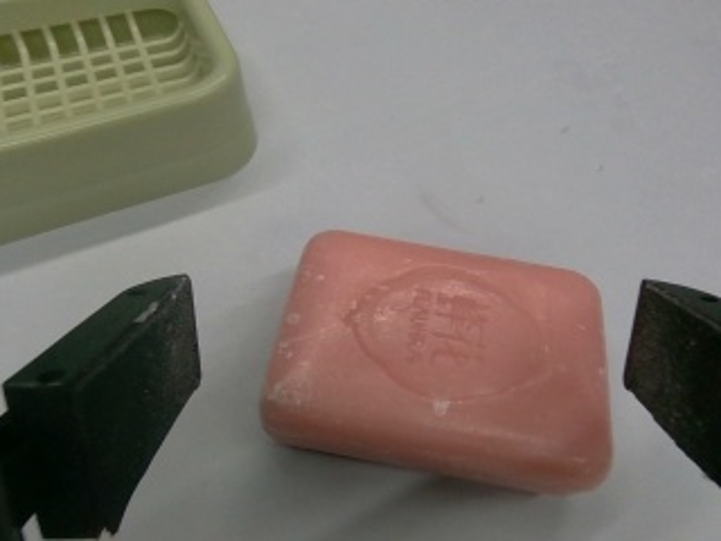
Measured along its longest side, the soap bar at pixel (438, 375) is about 0.075 metres.
The soap bar at pixel (438, 375) has a width of 0.052 metres.
Comparing the pale green slatted soap dish at pixel (88, 80) with the soap bar at pixel (438, 375), the nearer to the camera is the soap bar.
